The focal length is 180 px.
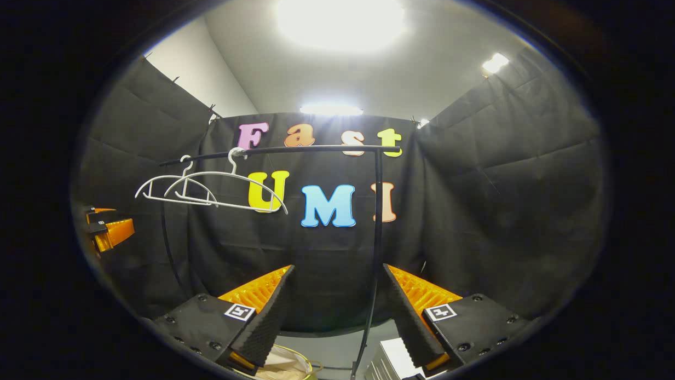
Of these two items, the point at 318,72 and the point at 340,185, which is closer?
the point at 340,185

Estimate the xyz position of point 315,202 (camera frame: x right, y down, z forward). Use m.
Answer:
(-0.138, 0.090, 1.071)

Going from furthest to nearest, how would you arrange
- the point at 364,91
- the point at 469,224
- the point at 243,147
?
the point at 364,91 > the point at 243,147 > the point at 469,224

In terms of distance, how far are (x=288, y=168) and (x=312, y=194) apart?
0.858 feet

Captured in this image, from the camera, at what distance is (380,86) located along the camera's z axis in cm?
216.6

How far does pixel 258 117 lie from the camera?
121.2 centimetres

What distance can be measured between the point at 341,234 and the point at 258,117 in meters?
1.195

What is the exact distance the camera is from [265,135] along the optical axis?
3.874ft

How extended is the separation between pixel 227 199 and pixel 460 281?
1489 mm

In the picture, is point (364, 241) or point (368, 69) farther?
point (368, 69)

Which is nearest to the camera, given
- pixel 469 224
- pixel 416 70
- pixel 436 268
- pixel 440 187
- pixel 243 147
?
pixel 469 224

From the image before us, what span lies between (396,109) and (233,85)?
8.951 feet

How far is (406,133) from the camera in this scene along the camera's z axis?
1.260 metres

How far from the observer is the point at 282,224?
100.1 centimetres

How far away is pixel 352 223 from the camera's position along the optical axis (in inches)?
41.61

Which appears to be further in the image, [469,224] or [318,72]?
[318,72]

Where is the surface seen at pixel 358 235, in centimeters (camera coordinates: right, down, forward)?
(13.1, 31.5, 104.0)

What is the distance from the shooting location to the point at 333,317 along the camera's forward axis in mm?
868

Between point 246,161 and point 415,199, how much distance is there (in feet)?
3.969

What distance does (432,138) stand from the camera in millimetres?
1036

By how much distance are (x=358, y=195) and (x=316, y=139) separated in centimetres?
54.4

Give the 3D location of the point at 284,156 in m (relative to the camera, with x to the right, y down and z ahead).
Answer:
(-0.361, -0.263, 1.149)

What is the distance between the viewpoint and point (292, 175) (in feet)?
3.651
